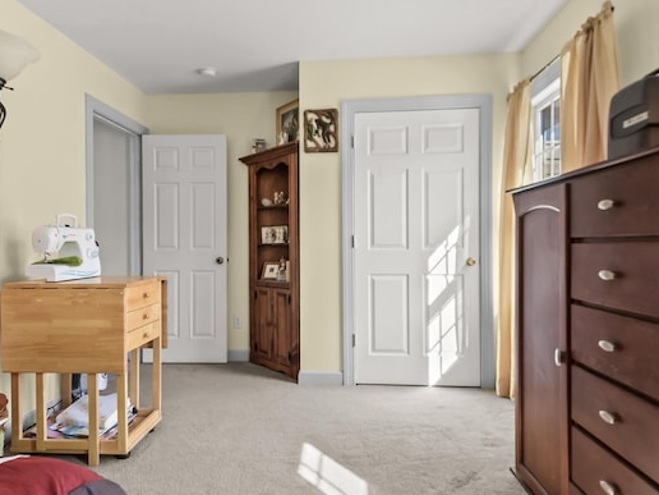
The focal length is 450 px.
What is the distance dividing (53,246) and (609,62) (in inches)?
111

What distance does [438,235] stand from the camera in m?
3.43

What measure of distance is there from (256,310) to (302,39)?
2330 millimetres

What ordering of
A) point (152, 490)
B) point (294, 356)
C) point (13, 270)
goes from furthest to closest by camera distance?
point (294, 356), point (13, 270), point (152, 490)

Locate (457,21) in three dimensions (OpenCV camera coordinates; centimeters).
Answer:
(82, -144, 285)

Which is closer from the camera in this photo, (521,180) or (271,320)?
(521,180)

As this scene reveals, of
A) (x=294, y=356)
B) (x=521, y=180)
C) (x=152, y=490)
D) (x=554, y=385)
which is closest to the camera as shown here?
(x=554, y=385)

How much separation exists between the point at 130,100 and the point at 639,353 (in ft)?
13.3

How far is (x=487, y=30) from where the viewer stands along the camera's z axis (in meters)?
2.98

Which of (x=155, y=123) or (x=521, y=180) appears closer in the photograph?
(x=521, y=180)

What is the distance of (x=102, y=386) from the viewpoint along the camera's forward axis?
9.69 feet

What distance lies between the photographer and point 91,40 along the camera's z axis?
306cm

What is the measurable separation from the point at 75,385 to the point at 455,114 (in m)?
3.22

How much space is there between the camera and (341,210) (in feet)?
11.4

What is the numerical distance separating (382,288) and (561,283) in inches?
76.4

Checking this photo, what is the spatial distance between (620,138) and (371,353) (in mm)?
2416

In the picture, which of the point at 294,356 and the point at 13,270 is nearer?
the point at 13,270

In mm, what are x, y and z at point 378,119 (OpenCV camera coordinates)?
(380, -987, 3456)

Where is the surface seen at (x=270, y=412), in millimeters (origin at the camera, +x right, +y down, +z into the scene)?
(-384, 1065, 2904)

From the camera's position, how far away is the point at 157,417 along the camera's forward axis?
2.59 meters

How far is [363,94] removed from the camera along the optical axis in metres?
3.46

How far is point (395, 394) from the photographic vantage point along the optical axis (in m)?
3.25

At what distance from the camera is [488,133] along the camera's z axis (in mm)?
3354
